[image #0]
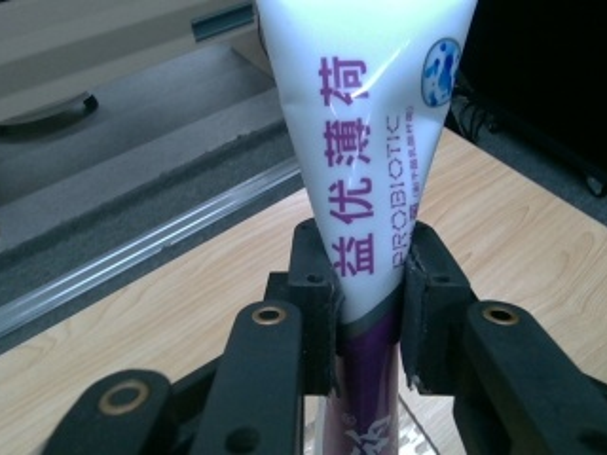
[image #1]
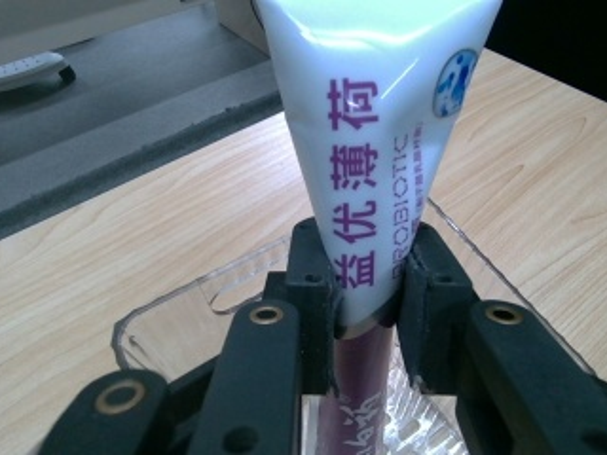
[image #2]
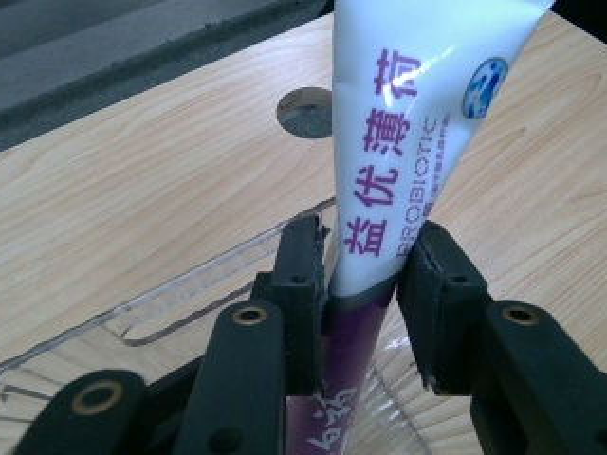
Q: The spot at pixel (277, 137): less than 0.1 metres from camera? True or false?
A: false
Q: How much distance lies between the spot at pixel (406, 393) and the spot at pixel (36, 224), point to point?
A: 0.22 metres
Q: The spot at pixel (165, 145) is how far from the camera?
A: 0.27 metres
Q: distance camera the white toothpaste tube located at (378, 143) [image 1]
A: 0.07 metres
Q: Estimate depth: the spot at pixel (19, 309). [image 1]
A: 0.26 metres
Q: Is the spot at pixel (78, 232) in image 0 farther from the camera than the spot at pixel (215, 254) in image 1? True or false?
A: true
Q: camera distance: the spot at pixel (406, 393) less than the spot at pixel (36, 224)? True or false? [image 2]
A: true
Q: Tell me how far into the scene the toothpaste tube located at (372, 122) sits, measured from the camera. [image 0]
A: 0.07 metres
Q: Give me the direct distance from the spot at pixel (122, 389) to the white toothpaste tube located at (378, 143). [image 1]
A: 0.06 metres
